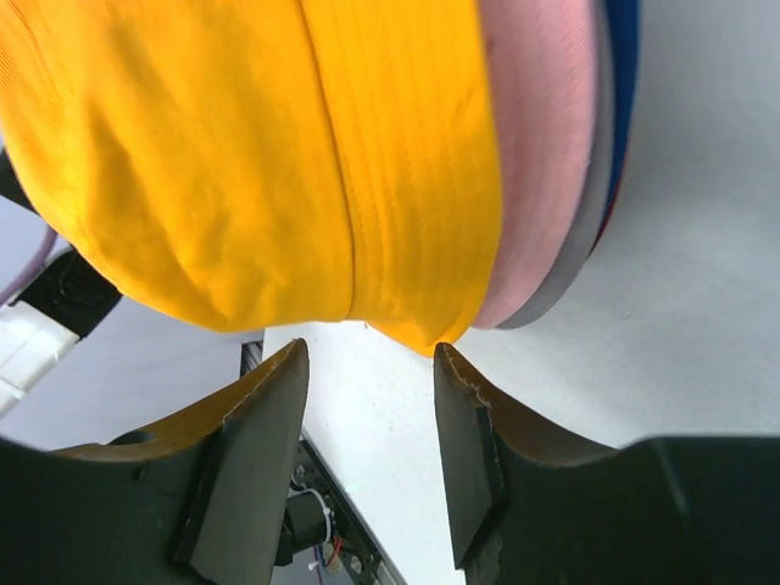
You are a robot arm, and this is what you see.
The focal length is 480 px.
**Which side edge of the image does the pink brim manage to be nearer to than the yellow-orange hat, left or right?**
right

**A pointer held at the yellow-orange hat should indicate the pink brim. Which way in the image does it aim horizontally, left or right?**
right

